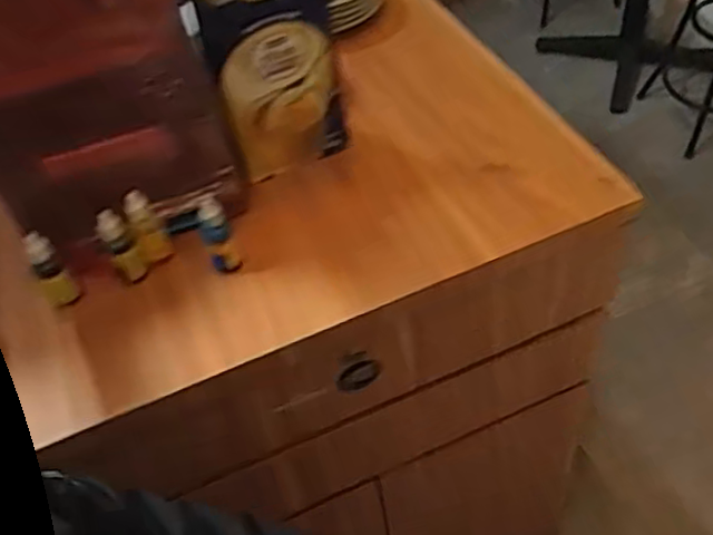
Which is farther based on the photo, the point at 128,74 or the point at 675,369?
the point at 675,369

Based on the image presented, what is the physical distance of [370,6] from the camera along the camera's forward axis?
3.230ft

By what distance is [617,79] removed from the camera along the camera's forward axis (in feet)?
8.42

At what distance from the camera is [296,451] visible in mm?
897

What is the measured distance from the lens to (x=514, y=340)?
2.729 ft

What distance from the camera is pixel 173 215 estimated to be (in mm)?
735

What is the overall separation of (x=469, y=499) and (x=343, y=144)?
533 millimetres

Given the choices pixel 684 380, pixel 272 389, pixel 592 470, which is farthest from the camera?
pixel 684 380

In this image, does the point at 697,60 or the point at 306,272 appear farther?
the point at 697,60

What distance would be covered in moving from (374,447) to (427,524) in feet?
0.69

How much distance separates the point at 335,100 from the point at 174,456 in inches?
15.45

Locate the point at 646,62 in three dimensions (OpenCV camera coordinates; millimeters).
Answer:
(995, -701, 2528)

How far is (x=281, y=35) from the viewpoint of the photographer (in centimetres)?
69.1

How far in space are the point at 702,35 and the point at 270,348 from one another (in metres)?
2.17

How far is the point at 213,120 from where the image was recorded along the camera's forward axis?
2.244 feet

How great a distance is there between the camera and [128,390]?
624 millimetres

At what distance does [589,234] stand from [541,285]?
2.91 inches

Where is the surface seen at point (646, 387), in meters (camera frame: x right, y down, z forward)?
(0.714, 0.295, 1.813)

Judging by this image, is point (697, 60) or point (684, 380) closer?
point (684, 380)

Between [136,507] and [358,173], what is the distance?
415 millimetres

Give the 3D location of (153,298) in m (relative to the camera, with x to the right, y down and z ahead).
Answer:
(-0.207, 0.031, 0.751)

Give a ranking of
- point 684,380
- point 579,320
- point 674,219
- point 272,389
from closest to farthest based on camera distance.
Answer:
1. point 272,389
2. point 579,320
3. point 684,380
4. point 674,219

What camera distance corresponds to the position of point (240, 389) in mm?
676
